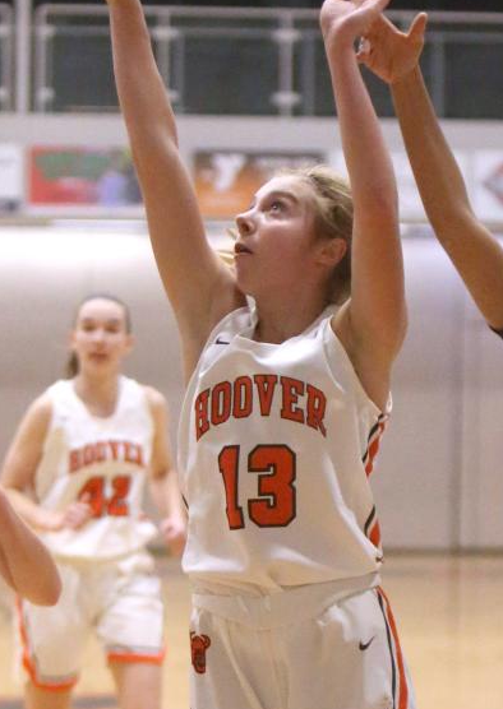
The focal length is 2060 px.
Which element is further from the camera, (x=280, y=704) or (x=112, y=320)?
(x=112, y=320)

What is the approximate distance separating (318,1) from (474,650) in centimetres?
1111

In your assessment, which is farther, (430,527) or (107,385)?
(430,527)

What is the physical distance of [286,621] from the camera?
131 inches

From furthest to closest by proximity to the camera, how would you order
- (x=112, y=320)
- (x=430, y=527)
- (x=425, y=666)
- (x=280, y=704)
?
(x=430, y=527)
(x=425, y=666)
(x=112, y=320)
(x=280, y=704)

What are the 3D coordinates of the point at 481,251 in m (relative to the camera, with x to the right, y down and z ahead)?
(0.39, -0.17, 3.57)

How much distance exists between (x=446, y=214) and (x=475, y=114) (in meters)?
18.2

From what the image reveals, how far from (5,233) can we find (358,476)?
65.1 ft

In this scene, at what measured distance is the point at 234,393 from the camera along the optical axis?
3424mm

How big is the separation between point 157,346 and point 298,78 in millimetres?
3829

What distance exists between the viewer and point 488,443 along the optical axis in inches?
944

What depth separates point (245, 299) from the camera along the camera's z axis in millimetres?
3646

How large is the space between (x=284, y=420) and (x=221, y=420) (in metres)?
0.11

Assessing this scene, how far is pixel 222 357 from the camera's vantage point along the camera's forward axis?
11.3 ft

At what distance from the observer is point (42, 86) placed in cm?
2101

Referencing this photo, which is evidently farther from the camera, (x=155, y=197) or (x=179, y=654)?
(x=179, y=654)

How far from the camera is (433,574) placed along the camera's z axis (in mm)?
20783

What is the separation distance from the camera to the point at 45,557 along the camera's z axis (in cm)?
387

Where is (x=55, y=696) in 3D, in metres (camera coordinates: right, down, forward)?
(-0.63, 1.11, 6.58)

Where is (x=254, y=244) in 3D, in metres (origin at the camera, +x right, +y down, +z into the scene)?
(0.01, -0.19, 3.51)

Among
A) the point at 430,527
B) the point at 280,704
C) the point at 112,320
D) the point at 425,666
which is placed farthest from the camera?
the point at 430,527

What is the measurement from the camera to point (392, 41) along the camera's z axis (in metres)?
3.49

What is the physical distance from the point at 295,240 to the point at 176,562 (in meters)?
19.6
